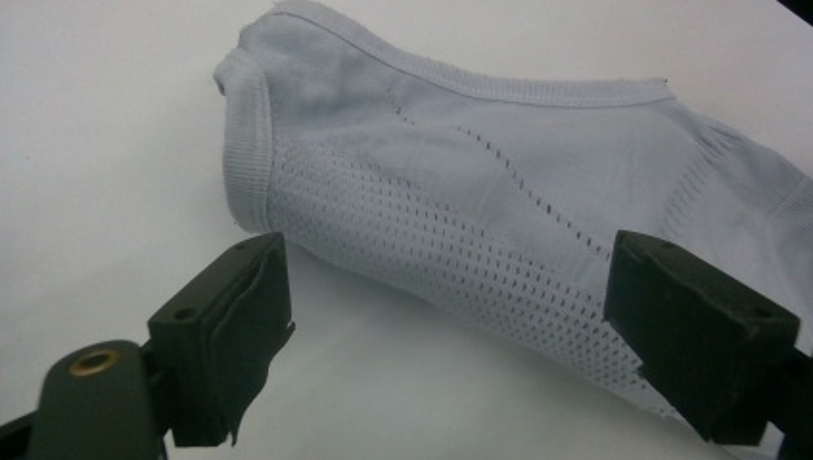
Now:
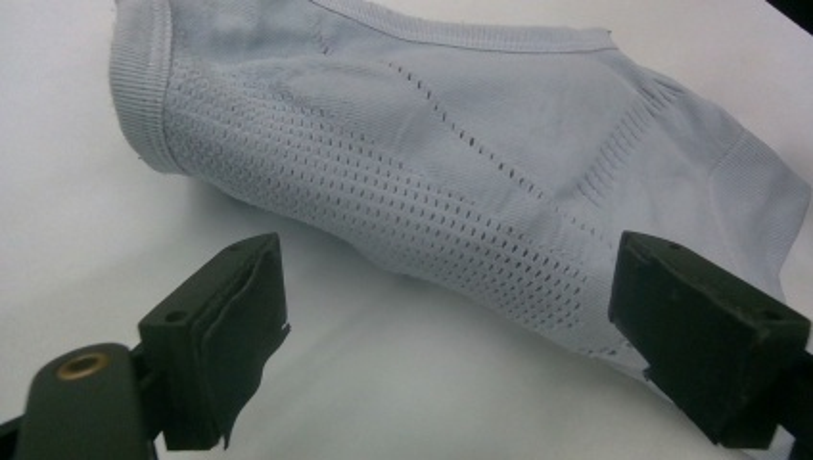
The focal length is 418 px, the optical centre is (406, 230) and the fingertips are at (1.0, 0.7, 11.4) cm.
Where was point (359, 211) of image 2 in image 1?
[445, 279]
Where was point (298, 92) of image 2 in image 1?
[385, 163]
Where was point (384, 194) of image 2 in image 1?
[469, 262]
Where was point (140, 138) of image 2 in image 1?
[244, 212]
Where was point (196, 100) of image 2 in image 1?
[297, 178]
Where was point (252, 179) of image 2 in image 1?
[346, 248]
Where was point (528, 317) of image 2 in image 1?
[600, 376]
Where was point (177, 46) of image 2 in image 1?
[275, 122]
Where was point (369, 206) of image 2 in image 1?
[454, 273]
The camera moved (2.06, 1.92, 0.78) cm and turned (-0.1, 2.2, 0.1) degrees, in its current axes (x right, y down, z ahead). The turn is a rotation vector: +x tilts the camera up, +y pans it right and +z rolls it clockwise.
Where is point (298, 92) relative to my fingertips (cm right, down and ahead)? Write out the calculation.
Same point in image 1: (385, 163)
Lens distortion: small
With the camera's turn undone = (385, 163) rotated by (0.1, -2.2, -0.1) degrees = (369, 162)
Parallax in x = 369 - 298 = 71 px
Pixels from centre = 369 - 406 = -37 px
Depth = (focal length * move right - pixels from centre * move ahead) / parallax = (418 * 2.06 - (-37) * 0.78) / 71 = (861.08 - (-28.86)) / 71 = 889.94 / 71 = 12.5 cm
Right of the camera = (x - centre x) * depth / focal length = (298 - 406) * 12.5 / 418 = -3.2 cm
Down from the camera = (y - centre y) * depth / focal length = (92 - 230) * 12.5 / 418 = -4.1 cm
Offset = (right, down, depth) - fingertips = (-3.2, -4.1, 12.5) - (1.0, 0.7, 11.4) = (-4.2, -4.8, 1.1) cm
Between the fingers? no
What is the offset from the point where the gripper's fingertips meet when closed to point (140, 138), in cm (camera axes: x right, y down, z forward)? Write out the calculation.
Same point in image 1: (244, 212)
Lens distortion: small
With the camera's turn undone = (244, 212) rotated by (0.1, -2.2, -0.1) degrees = (225, 211)
Parallax in x = 225 - 140 = 85 px
Pixels from centre = 225 - 406 = -181 px
Depth = (focal length * move right - pixels from centre * move ahead) / parallax = (418 * 2.06 - (-181) * 0.78) / 85 = (861.08 - (-141.18)) / 85 = 1002.26 / 85 = 11.8 cm
Right of the camera = (x - centre x) * depth / focal length = (140 - 406) * 11.8 / 418 = -7.5 cm
Down from the camera = (y - centre y) * depth / focal length = (138 - 230) * 11.8 / 418 = -2.6 cm
Offset = (right, down, depth) - fingertips = (-7.5, -2.6, 11.8) - (1.0, 0.7, 11.4) = (-8.5, -3.3, 0.4) cm
Between the fingers? no
